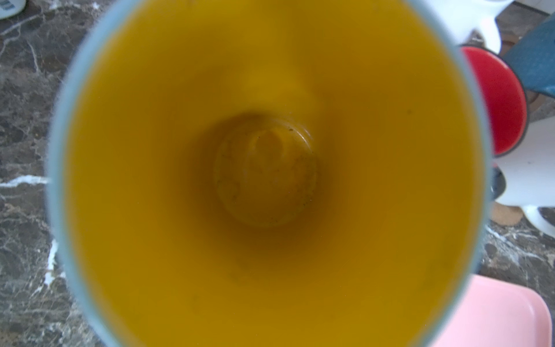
Can you estimate how far the spot at column 505, row 110 is from the spot at column 454, row 329, in mm? Reply in plain English. -> 217 millimetres
Estimate, in the real 3D scene, the distance from the spot at column 493, row 212 to the spot at column 497, row 238. Measure in mm. Reply in plain English. -> Just about 31 millimetres.
Guess how far the spot at column 495, row 292 is from the lens. Measure in mm. Reply in plain English. -> It's about 225 millimetres away.
what is distance of the spot at column 497, row 238 to the camera
Measure in mm. Reply in plain English. -> Maybe 239 millimetres.
